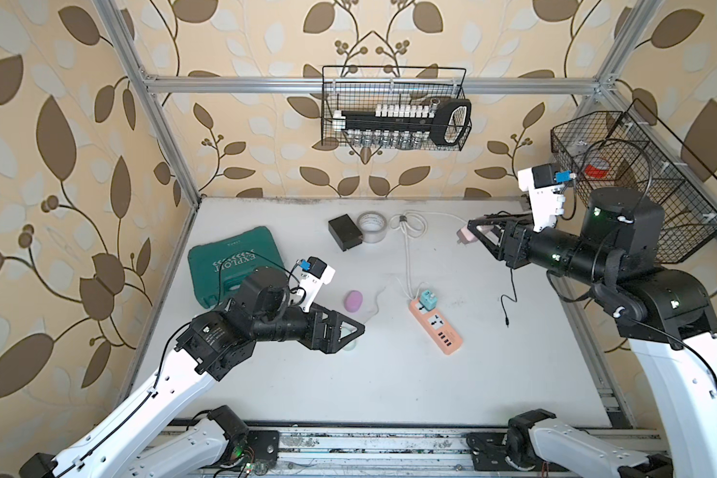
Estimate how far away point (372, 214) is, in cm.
113.7
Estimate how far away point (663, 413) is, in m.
0.40
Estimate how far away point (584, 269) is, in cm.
44.8
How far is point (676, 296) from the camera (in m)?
0.37
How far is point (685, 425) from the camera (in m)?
0.37
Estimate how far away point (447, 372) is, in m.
0.89
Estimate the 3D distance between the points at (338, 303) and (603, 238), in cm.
66.7
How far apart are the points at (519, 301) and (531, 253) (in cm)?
27.2
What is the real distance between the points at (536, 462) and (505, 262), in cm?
45.5
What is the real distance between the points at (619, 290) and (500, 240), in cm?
16.0
